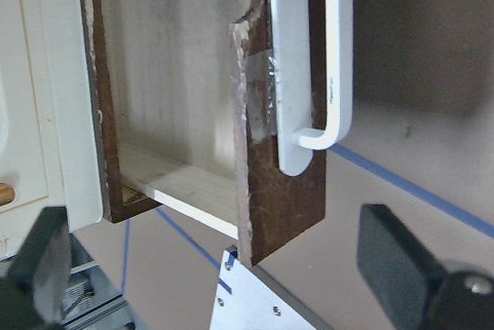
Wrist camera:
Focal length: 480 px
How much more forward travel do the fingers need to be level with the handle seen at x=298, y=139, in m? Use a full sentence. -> Measured along the approach axis, the fingertips are short of the handle seen at x=298, y=139 by 0.096m.
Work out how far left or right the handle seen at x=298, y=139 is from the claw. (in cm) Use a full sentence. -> The left/right gap between the gripper fingers and the handle seen at x=298, y=139 measures 5.0cm to the right.
